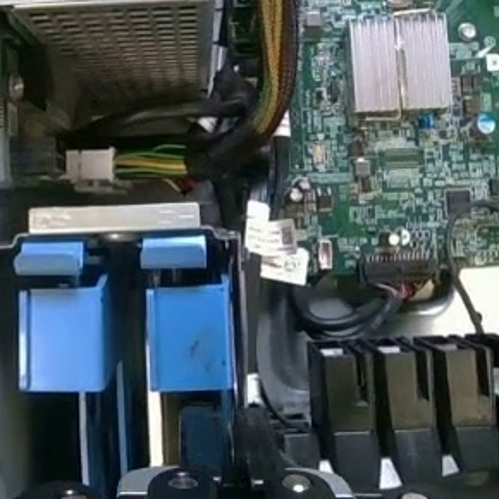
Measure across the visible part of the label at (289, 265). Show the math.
Actual size ≈ 1.7 cm
Opposite edges: (263, 262), (307, 267)
Size in the image = √((307 - 263)² + (267 - 262)²) = 44 px
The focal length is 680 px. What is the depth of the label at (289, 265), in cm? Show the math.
Distance from the camera = focal length × actual size / size in the image = 680 × 1.7 / 44 = 26.3 cm
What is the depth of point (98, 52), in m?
0.223
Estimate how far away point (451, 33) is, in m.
0.316
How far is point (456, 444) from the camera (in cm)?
22.9
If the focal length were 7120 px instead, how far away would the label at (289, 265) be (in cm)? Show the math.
Distance from the camera = focal length × actual size / size in the image = 7120 × 1.7 / 44 = 275.1 cm
